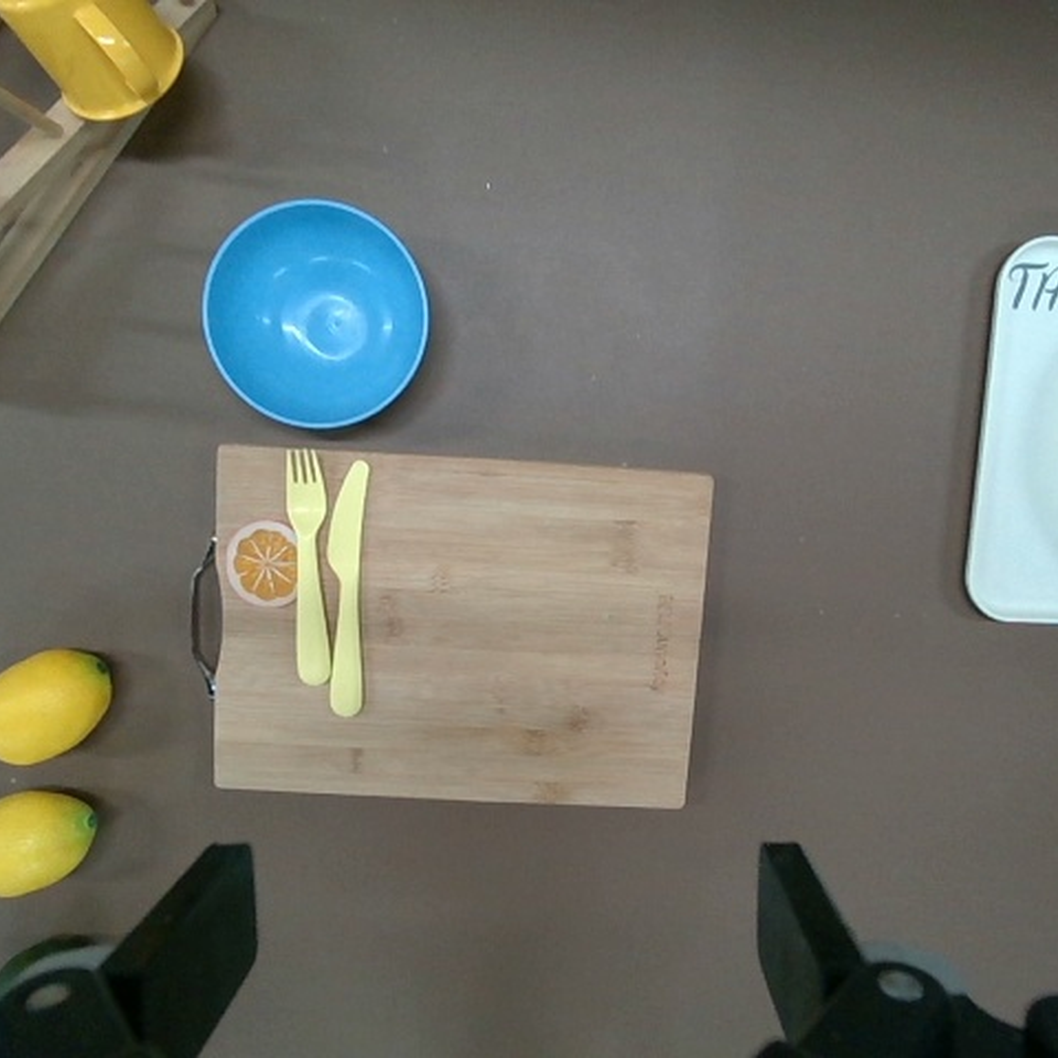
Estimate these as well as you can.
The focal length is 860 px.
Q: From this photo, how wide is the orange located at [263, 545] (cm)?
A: I'd say 4.7 centimetres.
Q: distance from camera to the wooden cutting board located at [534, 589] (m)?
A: Approximately 0.583 metres.
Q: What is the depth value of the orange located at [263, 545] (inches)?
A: Estimated at 22.4 inches.
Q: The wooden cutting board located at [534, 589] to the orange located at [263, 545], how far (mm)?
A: I'd say 183 millimetres.
